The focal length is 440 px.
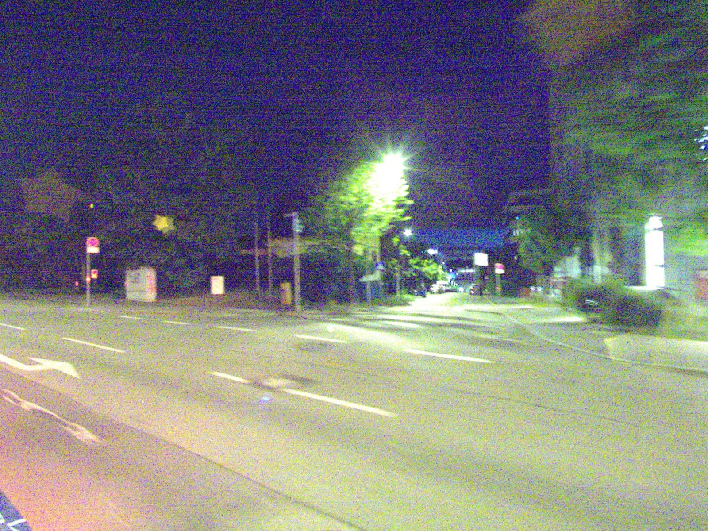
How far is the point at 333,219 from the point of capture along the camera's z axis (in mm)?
24113

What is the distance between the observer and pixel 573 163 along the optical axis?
3850 cm

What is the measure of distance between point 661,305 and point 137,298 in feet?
69.5

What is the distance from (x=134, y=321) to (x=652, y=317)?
530 inches

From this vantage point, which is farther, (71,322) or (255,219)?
(255,219)

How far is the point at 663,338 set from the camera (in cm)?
874

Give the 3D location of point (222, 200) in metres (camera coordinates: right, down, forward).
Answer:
(-6.77, -3.27, 22.40)

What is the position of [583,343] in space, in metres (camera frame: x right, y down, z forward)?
(4.48, 1.48, 8.91)

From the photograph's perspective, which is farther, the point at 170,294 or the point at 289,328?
the point at 170,294

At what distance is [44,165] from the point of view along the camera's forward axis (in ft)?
101

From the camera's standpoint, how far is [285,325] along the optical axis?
11355 millimetres

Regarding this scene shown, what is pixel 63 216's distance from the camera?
30.1 metres

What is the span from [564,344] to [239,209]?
59.2 ft

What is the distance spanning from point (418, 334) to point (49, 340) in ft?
26.1

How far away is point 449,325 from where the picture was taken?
12415 millimetres

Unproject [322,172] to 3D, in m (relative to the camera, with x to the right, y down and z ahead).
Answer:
(-1.76, -4.92, 24.00)

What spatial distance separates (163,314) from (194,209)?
7.94 metres

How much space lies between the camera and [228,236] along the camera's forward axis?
25726 mm

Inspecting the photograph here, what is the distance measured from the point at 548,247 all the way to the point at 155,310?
21.7m

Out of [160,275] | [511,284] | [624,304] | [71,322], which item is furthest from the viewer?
[511,284]

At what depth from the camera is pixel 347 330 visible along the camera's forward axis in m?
10.2

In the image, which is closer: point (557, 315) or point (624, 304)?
point (624, 304)

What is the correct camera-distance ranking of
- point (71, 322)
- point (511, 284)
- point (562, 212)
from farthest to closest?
point (511, 284), point (562, 212), point (71, 322)
